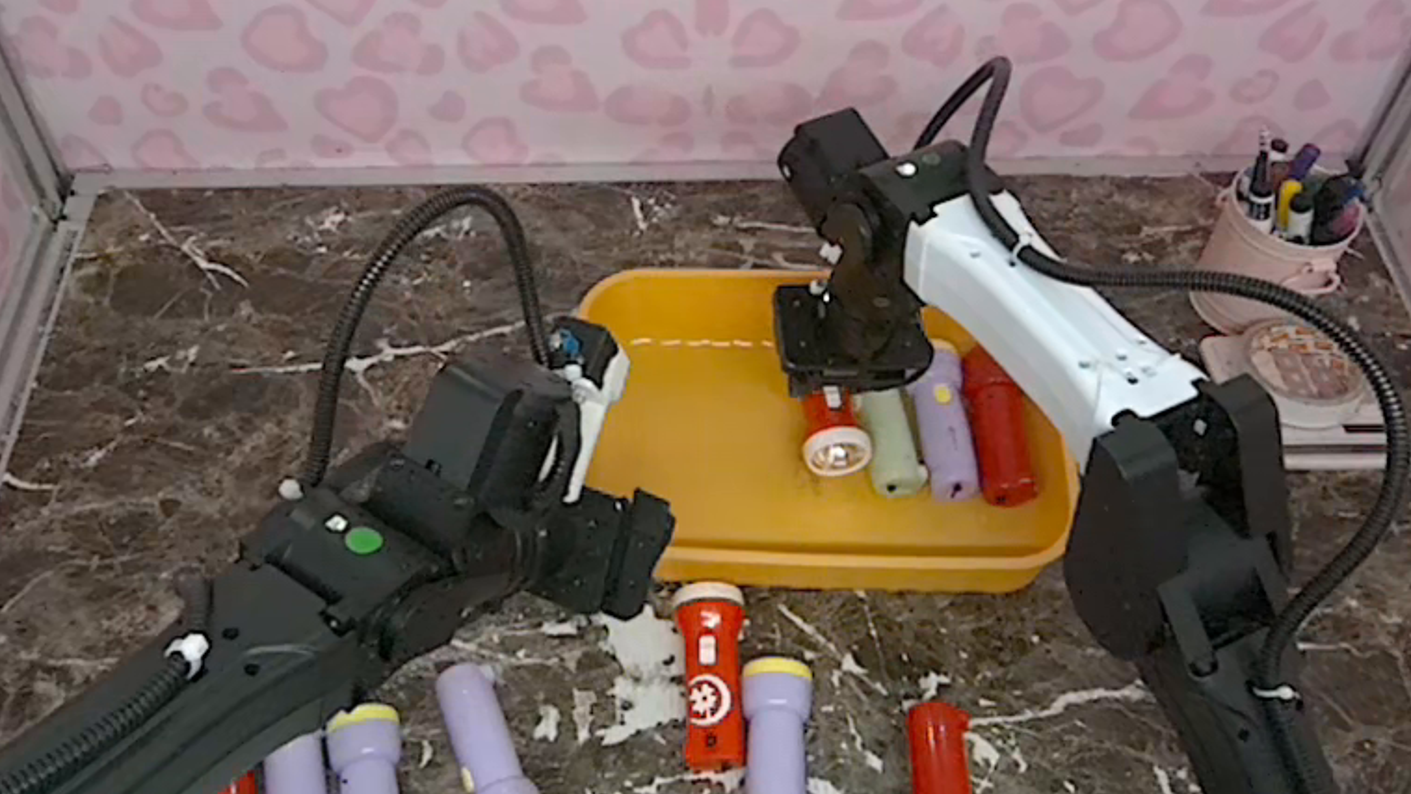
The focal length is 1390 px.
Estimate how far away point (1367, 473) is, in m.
1.032
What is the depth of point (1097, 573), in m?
0.682
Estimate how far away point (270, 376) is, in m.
1.103
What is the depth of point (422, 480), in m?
0.626
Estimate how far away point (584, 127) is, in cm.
123.1
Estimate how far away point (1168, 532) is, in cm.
64.9
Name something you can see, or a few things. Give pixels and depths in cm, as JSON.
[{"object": "purple flashlight", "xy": [776, 690], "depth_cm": 89.4}, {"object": "pens in cup", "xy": [1287, 192], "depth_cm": 102.2}]
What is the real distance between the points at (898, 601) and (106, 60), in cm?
78.0
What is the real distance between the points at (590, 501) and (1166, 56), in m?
0.724
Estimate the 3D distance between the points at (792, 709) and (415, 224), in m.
0.445
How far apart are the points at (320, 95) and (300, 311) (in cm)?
19.6
